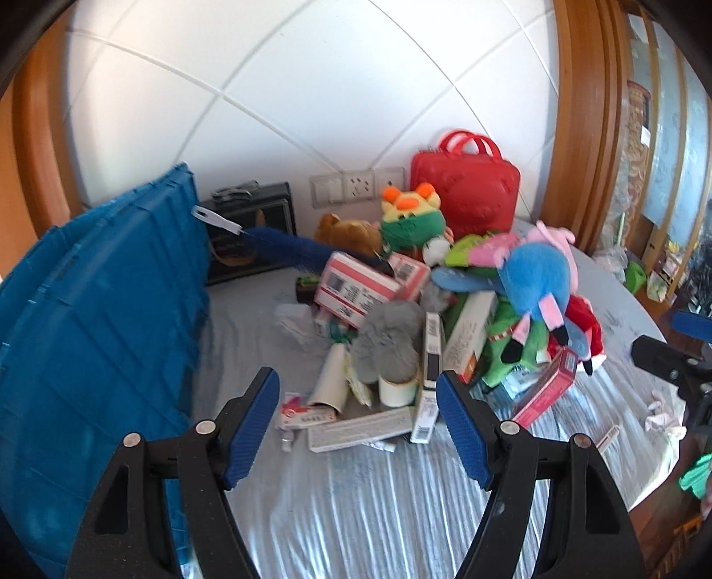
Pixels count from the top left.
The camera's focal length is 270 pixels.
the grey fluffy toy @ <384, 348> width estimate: 7.1 cm
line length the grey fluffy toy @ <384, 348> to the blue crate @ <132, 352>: 25.3 cm
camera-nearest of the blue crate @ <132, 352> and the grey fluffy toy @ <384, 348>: the blue crate
